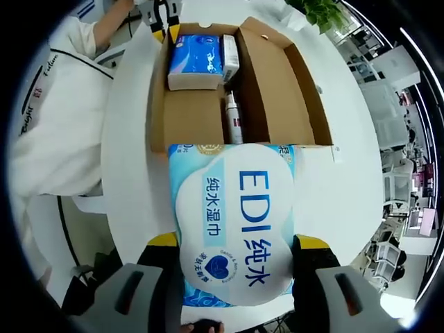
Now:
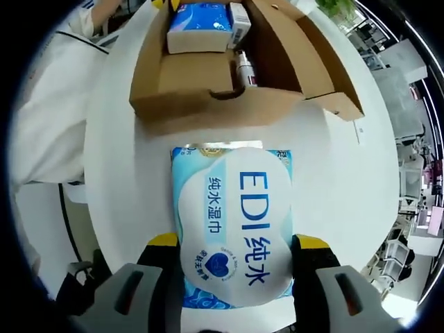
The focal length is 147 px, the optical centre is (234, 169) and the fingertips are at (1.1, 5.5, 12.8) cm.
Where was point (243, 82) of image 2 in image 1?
[230, 125]
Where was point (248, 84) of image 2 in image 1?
[233, 126]
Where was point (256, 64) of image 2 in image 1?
[241, 106]
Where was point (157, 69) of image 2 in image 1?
[162, 107]
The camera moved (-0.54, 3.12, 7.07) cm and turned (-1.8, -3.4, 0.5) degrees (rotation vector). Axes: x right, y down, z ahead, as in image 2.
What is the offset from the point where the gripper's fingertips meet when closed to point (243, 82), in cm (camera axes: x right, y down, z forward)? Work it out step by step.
In image 1: (230, 125)
Lens distortion: too large to triangulate
Depth ≈ 17.0 cm
Right of the camera ≈ 1.3 cm
Down from the camera ≈ -11.5 cm
From the fingertips = (right, down, depth) - fingertips = (1.3, -11.5, 17.0) - (1.1, 5.5, 12.8) = (0.2, -17.0, 4.2) cm
Between the fingers? no
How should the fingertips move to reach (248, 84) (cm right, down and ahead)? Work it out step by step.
In image 1: (233, 126)
Lens distortion: too large to triangulate
Depth ≈ 16.6 cm
Right of the camera ≈ 1.8 cm
Down from the camera ≈ -11.0 cm
From the fingertips = (right, down, depth) - fingertips = (1.8, -11.0, 16.6) - (1.1, 5.5, 12.8) = (0.7, -16.5, 3.8) cm
Between the fingers? no
